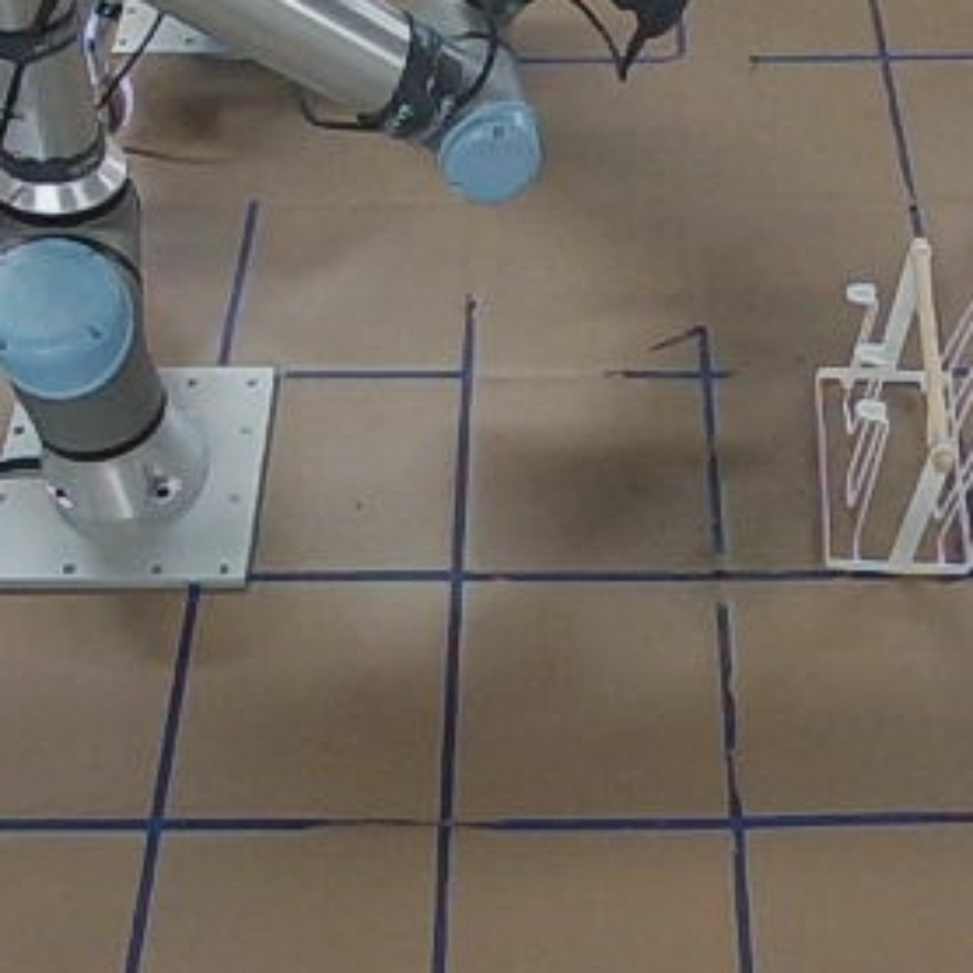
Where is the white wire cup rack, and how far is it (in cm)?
(897, 460), 122.9 cm
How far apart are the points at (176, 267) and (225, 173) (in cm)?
15.2
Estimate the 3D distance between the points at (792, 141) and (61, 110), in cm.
80.5
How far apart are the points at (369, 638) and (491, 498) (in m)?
0.18
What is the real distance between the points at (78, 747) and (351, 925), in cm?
29.0
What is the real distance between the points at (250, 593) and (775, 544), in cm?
48.3
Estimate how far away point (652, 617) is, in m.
1.16
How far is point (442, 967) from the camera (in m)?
1.00
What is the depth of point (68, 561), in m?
1.18
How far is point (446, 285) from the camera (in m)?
1.36
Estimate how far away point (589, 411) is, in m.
1.27
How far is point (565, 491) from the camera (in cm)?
122.6
